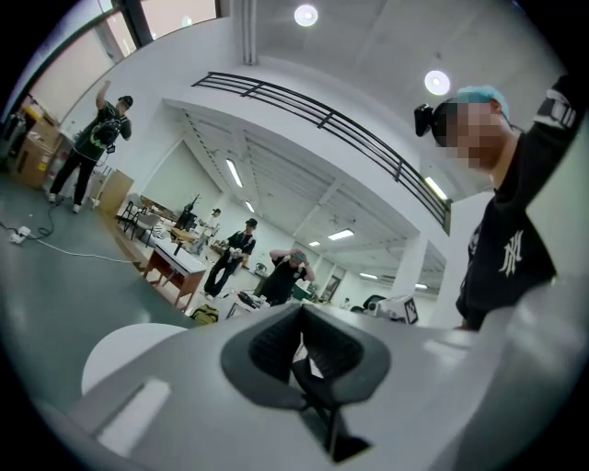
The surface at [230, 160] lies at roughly 2.7 m from the camera.
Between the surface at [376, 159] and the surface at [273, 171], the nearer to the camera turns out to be the surface at [376, 159].
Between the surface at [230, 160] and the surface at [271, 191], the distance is 1.5 m.
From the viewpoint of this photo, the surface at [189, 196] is 4.0 m away.
